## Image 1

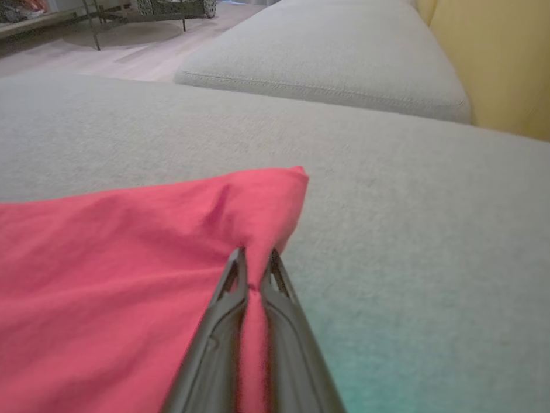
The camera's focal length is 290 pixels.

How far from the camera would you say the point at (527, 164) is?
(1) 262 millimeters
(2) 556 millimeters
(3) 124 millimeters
1
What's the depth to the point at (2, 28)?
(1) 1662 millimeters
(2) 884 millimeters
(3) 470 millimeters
1
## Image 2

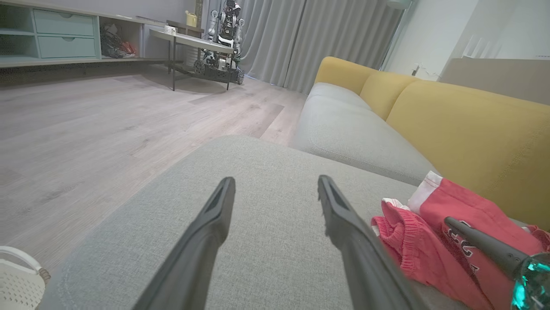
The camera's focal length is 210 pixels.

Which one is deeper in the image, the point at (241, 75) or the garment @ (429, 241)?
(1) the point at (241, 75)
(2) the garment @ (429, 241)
1
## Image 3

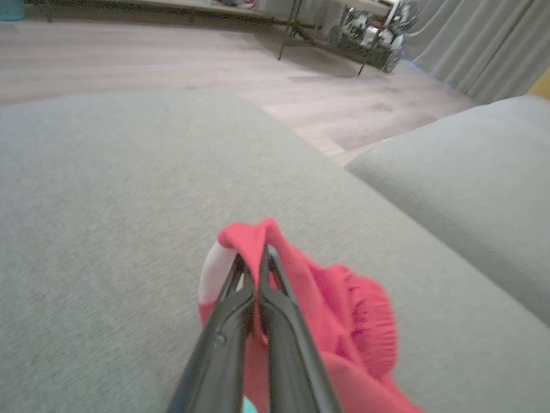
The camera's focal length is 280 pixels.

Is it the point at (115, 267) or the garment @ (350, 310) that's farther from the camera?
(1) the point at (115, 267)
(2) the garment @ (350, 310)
1
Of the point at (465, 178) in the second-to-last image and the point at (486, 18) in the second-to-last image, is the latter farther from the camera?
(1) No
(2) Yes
2
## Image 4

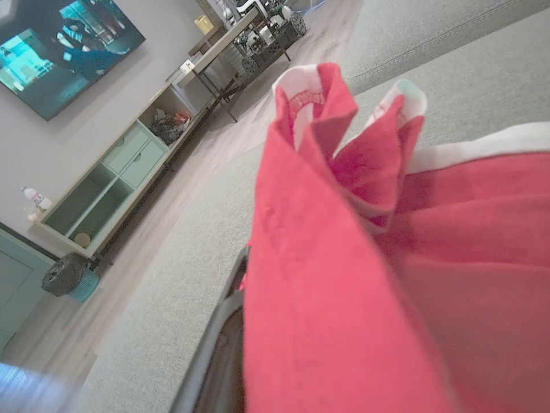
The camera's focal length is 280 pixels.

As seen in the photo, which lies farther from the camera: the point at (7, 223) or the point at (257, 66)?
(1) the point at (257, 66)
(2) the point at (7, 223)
1
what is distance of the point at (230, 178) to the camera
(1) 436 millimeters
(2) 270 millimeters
1
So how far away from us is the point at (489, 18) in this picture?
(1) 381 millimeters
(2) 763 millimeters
1
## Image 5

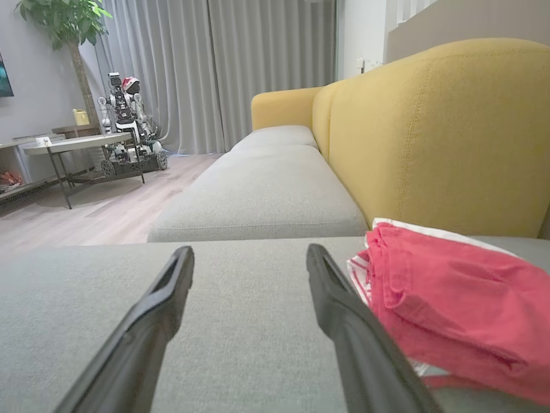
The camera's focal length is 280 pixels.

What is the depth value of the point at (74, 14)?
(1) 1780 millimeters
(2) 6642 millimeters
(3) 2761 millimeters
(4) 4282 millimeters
3
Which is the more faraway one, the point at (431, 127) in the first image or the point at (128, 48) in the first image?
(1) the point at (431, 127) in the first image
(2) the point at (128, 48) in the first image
2
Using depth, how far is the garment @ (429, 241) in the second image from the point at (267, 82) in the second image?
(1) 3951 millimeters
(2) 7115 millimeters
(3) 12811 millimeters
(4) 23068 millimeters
1
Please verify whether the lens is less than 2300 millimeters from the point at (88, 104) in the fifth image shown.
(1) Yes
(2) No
2
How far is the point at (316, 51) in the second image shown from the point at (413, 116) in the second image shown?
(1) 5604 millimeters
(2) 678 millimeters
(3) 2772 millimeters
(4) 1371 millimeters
3
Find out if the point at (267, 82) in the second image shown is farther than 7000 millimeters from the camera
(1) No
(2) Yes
1
